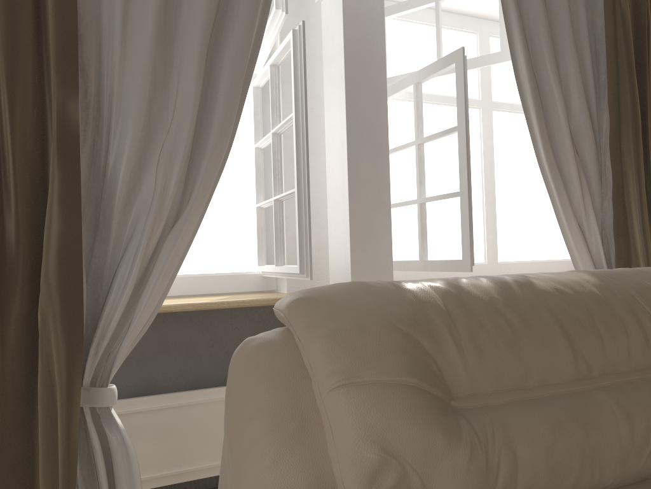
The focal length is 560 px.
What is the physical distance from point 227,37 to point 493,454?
1393mm

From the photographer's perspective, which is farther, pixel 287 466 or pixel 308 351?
pixel 308 351

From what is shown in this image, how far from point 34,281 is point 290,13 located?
5.65ft

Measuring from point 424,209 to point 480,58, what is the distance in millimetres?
737

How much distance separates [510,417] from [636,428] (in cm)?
31

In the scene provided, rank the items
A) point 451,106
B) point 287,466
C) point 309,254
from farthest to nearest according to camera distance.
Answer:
point 451,106
point 309,254
point 287,466

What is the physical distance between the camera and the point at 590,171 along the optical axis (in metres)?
2.39

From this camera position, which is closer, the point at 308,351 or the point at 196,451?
the point at 308,351

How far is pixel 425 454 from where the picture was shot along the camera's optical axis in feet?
3.17

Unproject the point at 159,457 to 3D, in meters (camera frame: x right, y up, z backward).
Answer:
(-0.64, -0.82, -2.18)

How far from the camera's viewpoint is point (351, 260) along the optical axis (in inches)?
89.8

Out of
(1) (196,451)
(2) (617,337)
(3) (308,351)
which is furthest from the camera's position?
(1) (196,451)

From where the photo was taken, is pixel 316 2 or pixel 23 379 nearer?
pixel 23 379

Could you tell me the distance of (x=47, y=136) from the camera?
1.51 m

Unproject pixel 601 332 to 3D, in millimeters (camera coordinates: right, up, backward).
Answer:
(638, -203, -1302)

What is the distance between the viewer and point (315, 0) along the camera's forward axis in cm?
266

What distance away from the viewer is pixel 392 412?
38.4 inches

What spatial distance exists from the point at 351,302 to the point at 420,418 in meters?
0.28

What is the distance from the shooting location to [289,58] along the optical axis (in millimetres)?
2591

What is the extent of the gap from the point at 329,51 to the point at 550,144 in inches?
39.2

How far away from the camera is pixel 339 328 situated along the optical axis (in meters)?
1.09

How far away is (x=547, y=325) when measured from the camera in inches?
49.2

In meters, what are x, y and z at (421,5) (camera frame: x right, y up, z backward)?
(0.47, 1.17, -2.77)
